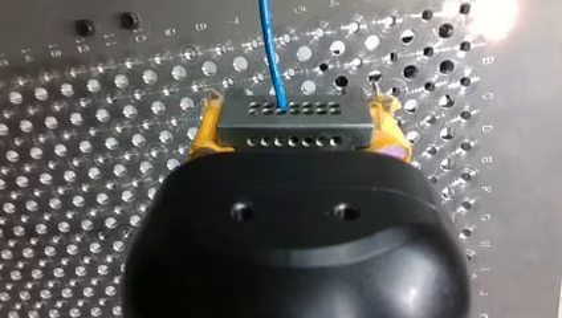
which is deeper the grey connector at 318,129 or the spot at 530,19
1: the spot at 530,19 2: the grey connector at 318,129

1: the spot at 530,19

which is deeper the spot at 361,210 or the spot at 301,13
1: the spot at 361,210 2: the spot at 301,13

2: the spot at 301,13

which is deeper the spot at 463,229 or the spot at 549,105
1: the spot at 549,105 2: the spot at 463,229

2: the spot at 463,229

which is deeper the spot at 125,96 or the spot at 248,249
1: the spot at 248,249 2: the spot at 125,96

2: the spot at 125,96

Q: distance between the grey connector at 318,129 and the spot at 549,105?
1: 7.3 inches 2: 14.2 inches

1: 7.3 inches

